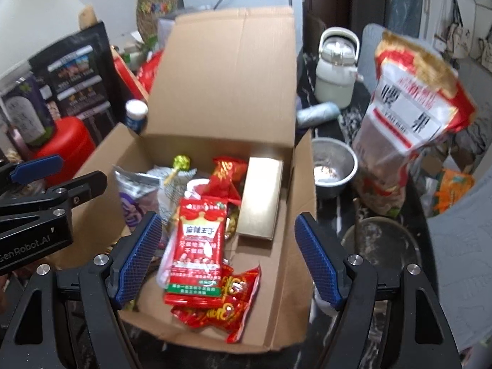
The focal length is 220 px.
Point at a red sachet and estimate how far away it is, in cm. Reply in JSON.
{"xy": [229, 170], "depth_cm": 28.5}
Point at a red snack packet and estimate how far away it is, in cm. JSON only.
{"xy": [196, 274], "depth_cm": 20.1}
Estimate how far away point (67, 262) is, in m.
0.182
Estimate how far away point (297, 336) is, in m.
0.100
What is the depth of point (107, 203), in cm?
26.2
